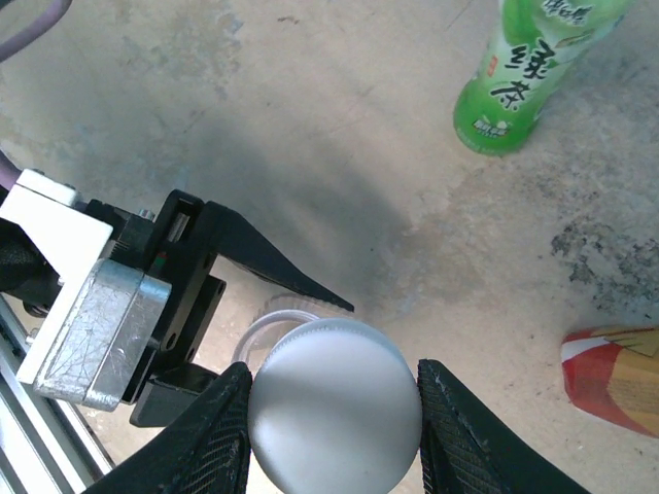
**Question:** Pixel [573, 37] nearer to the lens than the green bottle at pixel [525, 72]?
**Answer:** yep

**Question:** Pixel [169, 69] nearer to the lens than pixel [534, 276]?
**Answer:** nope

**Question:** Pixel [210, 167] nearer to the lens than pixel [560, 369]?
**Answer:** nope

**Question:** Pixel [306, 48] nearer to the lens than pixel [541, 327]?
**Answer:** nope

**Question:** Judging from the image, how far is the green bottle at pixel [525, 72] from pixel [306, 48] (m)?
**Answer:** 0.220

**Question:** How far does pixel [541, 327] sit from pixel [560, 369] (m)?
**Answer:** 0.034

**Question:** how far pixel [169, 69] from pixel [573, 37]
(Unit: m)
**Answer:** 0.348

